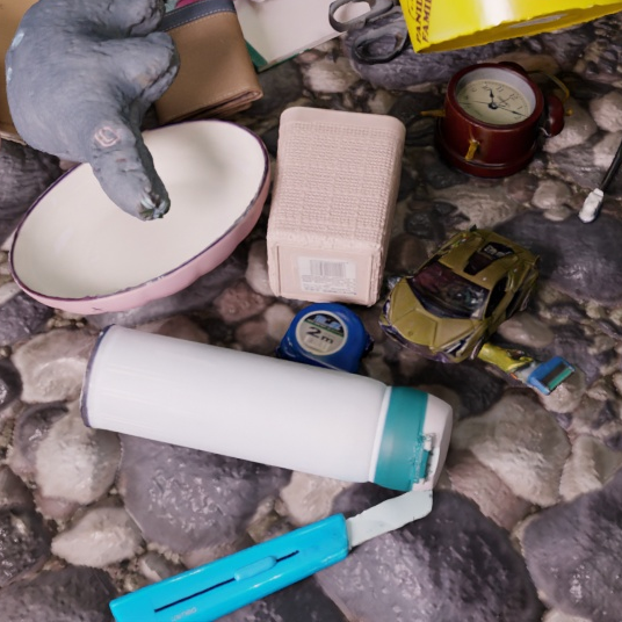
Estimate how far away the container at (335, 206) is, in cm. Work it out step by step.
Endpoints: (342, 110), (318, 302)
Real size ≈ 13.6 cm
Apparent size = √((342 − 318)² + (302 − 110)²) = 193 px
Focal length ≈ 1060 px
Depth = focal length × real size ÷ apparent size = 1060 × 13.6 ÷ 193 = 74.7 cm
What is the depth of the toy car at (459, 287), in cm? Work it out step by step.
Endpoints: (511, 239), (409, 346)
Real size ≈ 9.9 cm
Apparent size = √((511 − 409)² + (346 − 239)²) = 148 px
Depth = focal length × real size ÷ apparent size = 1060 × 9.9 ÷ 148 = 70.9 cm
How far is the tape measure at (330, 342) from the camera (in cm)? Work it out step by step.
Endpoints: (289, 326), (371, 345)
Real size ≈ 5.7 cm
Apparent size = √((371 − 289)² + (345 − 326)²) = 84 px
Depth = focal length × real size ÷ apparent size = 1060 × 5.7 ÷ 84 = 71.9 cm
